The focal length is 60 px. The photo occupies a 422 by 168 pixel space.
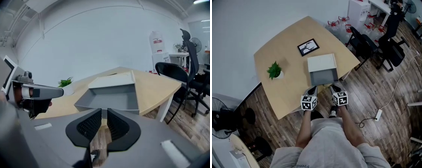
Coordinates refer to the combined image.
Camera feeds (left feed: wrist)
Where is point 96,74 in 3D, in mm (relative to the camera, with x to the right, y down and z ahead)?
(-162, -172, 1021)

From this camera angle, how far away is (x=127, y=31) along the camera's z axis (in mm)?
825

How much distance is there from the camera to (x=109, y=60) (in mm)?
1010

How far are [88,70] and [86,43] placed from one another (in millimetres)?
502

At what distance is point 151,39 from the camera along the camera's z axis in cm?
81.7

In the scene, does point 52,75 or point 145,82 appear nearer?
point 145,82

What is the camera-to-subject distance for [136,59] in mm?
1030

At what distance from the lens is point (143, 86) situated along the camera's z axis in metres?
0.27

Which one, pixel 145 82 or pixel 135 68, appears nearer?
pixel 145 82

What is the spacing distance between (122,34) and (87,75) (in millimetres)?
1041

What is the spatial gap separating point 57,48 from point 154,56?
2.07 m

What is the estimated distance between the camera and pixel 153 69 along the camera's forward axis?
111.8cm

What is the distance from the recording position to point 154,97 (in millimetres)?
182

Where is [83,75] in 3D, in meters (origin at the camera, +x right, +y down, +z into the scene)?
(-0.430, -0.175, 1.060)

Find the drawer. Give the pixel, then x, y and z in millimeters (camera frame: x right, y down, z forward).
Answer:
(111, 97), at (30, 64, 270)

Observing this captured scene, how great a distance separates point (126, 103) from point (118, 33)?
1.22 metres

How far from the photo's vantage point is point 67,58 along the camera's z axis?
924 mm
